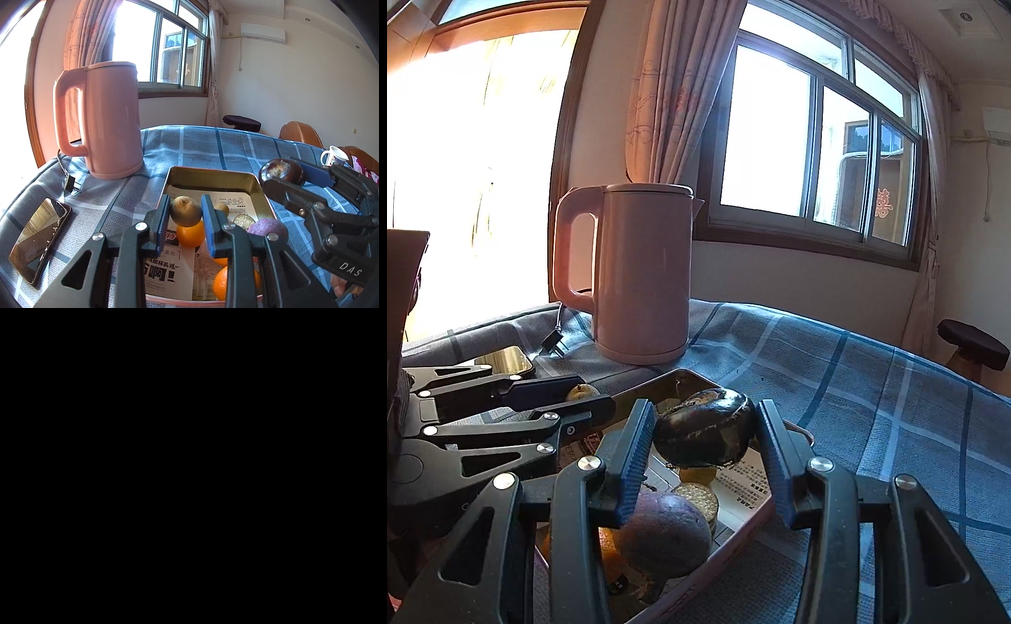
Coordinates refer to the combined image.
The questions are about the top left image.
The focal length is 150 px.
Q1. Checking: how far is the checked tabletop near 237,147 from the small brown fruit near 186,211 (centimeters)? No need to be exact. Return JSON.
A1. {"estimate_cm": 33}

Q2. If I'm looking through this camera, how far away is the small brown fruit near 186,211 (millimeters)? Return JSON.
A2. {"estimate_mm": 106}

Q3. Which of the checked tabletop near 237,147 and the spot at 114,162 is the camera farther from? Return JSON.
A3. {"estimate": "checked tabletop near 237,147"}

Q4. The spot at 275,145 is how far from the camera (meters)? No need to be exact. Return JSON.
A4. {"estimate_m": 0.41}

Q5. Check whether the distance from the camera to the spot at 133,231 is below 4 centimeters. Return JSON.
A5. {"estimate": false}

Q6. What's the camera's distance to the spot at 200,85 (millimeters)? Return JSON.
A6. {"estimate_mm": 2064}

